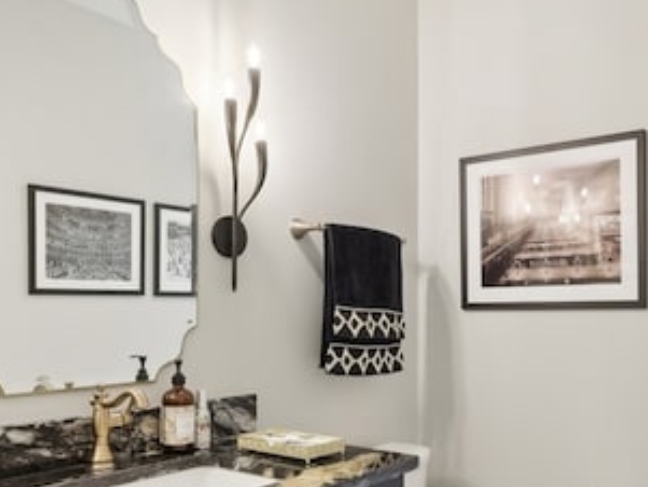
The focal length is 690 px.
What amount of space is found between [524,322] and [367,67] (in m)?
1.03

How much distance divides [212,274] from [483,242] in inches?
42.3

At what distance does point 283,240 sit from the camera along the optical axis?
205 cm

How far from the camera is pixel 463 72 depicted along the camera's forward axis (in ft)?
8.44

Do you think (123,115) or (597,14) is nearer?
(123,115)

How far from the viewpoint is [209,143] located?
187cm

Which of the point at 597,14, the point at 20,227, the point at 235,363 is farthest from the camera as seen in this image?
the point at 597,14

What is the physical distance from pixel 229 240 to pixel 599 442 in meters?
1.34

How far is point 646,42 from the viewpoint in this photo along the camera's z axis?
7.04 ft

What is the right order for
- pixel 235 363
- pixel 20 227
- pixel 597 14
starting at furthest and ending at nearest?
1. pixel 597 14
2. pixel 235 363
3. pixel 20 227

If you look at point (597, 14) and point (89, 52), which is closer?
point (89, 52)

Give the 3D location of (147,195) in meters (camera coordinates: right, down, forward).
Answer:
(-0.41, -0.11, 1.71)

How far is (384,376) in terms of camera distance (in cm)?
238

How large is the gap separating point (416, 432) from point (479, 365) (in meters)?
0.37

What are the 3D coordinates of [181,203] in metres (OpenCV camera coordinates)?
(-0.35, -0.09, 1.78)

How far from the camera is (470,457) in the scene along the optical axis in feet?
7.96

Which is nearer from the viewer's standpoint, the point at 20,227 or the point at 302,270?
the point at 20,227

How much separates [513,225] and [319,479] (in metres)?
1.35

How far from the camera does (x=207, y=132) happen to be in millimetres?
1872

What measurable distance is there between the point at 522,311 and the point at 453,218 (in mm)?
445

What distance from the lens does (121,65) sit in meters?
1.70

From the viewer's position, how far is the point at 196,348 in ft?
5.83

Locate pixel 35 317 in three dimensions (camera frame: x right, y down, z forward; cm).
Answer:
(-59, 16, 148)
